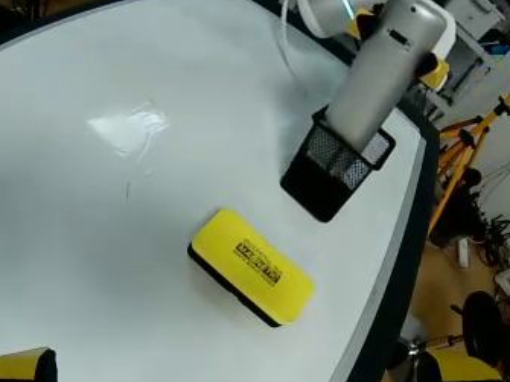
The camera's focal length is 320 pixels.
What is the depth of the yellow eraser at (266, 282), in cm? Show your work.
Real size ≈ 10.9 cm
Opposite edges: (204, 227), (300, 312)
Size in the image = √((300 − 204)² + (312 − 227)²) = 128 px
Distance from the camera = focal length × real size / size in the image = 320 × 10.9 / 128 = 27.2 cm
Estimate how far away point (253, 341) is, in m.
0.261
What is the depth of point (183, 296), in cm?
25.9
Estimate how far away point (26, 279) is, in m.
0.214
